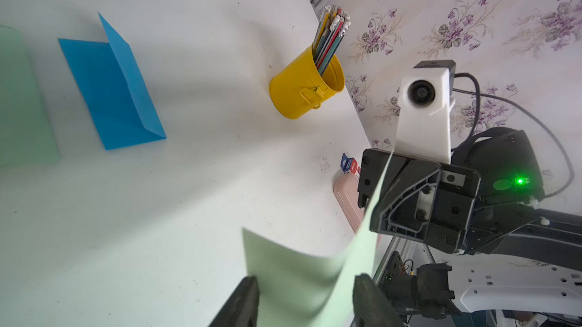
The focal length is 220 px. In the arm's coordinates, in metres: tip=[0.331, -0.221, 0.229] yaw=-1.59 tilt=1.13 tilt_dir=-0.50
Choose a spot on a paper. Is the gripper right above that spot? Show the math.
Paper: at (104, 67)
Spot straight below the gripper: (160, 280)
Gap right in the image ≈ -0.112 m
Gap up in the image ≈ 0.203 m
Image right, in the arm's axes = (cos(yaw), sin(yaw)) = (cos(-1.59), sin(-1.59)) = (-0.019, -1.000)
Image up, in the arm's axes = (-sin(yaw), cos(yaw)) = (1.000, -0.019)
Move = gap right × image right + gap up × image up = -0.112 × (-0.019, -1.000) + 0.203 × (1.000, -0.019) = (0.205, 0.108) m
Target = tip + move = (0.331, -0.221) + (0.205, 0.108) = (0.536, -0.113) m
Length of the move = √(0.205² + 0.108²) = 0.232 m
Lined up (within 0.02 m)? 0.232 ≥ 0.02, so no
